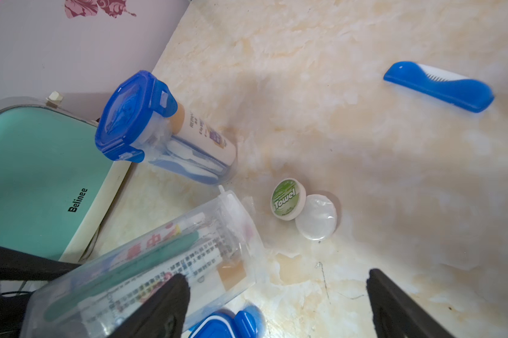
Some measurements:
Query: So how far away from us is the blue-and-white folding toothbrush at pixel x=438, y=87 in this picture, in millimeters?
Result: 209 mm.
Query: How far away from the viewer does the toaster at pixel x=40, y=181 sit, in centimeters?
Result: 33.2 cm.
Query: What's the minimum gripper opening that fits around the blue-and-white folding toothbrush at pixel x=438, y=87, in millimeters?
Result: 31 mm.
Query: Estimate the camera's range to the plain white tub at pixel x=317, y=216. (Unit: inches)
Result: 8.7 in.
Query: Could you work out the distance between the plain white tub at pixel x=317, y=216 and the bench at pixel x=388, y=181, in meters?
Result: 0.080 m.
